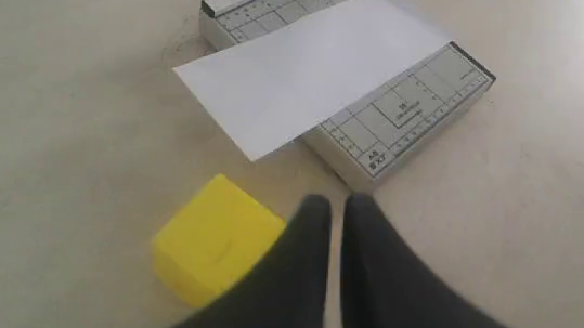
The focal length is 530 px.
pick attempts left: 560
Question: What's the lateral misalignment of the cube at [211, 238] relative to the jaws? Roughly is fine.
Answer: Left 3 inches

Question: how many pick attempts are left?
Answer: 560 pick attempts

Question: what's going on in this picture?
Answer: dark gripper fingers hover over a plain surface with a yellow block and a sheet of white paper lying across a flat board marked with a grid.

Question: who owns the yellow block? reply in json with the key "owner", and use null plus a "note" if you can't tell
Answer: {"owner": null, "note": "can't tell who owns it from the photo"}

